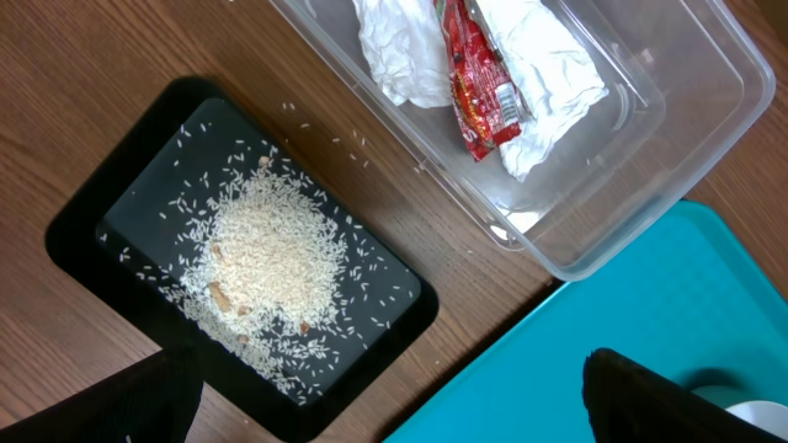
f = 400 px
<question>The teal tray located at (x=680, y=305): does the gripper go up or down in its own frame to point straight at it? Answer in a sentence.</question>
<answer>It's down.</answer>
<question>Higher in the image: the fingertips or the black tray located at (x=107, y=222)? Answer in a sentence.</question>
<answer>In the image, the black tray located at (x=107, y=222) appears higher than the fingertips.</answer>
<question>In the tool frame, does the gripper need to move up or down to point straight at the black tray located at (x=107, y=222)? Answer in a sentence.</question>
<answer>Move the gripper down.</answer>
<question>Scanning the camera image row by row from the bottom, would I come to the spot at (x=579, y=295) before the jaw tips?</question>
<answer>No.</answer>
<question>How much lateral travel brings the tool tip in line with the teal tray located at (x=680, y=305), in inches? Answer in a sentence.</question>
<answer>It's 10.8 inches right.</answer>
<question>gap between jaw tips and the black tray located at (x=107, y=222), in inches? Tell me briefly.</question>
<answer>13.7 inches in a straight line.</answer>
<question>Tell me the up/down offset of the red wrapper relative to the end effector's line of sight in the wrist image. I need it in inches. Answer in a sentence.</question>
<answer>Go 0.6 inches up.</answer>
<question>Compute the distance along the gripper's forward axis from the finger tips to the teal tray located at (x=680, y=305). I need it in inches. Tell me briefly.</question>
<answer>9.4 inches more.</answer>
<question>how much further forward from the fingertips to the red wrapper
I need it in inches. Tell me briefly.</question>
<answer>About 10.1 inches along the axis.</answer>
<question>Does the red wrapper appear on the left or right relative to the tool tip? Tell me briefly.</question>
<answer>Easy: right.</answer>
